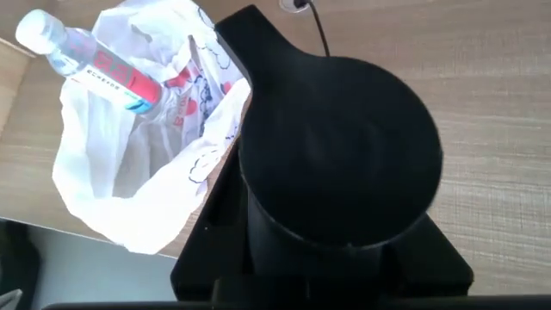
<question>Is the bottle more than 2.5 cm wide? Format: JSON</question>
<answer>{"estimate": true}</answer>
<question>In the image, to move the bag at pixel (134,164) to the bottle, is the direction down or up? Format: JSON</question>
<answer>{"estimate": "up"}</answer>
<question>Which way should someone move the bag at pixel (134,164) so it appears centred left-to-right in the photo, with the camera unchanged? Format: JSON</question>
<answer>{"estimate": "right"}</answer>
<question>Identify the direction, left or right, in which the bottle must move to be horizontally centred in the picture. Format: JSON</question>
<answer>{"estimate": "right"}</answer>
